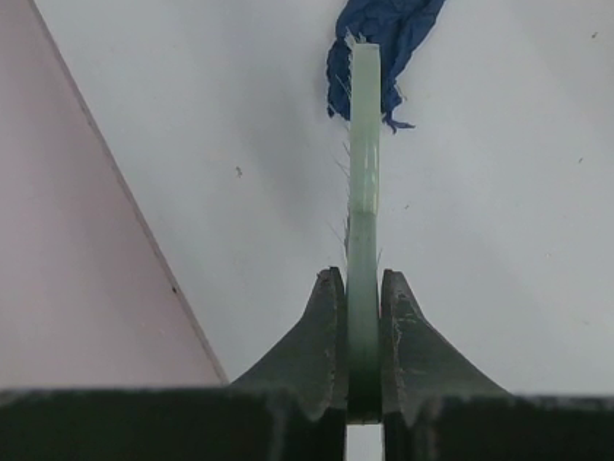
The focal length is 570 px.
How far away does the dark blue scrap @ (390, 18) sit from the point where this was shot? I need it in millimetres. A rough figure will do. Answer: 348
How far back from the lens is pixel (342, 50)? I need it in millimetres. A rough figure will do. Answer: 370
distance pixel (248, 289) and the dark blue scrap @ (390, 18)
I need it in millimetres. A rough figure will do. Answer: 232
